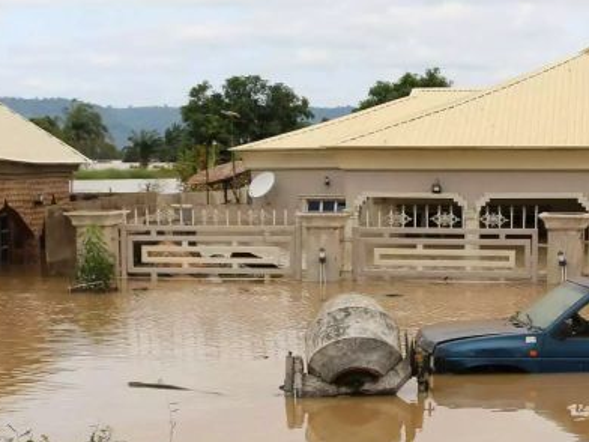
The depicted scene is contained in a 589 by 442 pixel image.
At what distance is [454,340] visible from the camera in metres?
12.8

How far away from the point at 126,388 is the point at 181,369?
1235 mm

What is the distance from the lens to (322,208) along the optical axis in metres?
30.9

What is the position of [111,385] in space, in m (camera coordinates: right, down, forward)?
(-2.02, 1.83, 13.31)

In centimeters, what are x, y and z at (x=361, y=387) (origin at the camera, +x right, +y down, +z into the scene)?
(69, 171, 1217)

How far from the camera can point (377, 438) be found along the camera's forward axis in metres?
10.8

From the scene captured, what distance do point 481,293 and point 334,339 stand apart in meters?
9.86

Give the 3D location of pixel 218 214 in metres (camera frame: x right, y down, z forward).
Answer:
(-1.71, -0.15, 27.11)

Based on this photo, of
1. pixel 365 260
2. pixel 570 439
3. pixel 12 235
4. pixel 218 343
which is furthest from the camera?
pixel 12 235

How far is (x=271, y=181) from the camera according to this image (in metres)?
30.7

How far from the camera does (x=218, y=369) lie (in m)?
14.2

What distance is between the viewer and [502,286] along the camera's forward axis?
22369 mm

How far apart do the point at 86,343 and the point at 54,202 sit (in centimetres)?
1291

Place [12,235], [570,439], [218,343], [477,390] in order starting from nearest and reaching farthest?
[570,439] < [477,390] < [218,343] < [12,235]

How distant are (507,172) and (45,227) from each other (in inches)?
416

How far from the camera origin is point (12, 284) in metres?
24.1

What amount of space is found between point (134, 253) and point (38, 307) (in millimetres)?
3892

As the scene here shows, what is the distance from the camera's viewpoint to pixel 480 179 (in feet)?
88.6

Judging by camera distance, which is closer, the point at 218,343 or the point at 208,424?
the point at 208,424

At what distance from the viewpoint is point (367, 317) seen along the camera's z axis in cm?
1211

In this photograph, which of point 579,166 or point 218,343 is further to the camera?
point 579,166

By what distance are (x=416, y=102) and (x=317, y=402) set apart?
2418 cm

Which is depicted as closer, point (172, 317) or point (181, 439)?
point (181, 439)
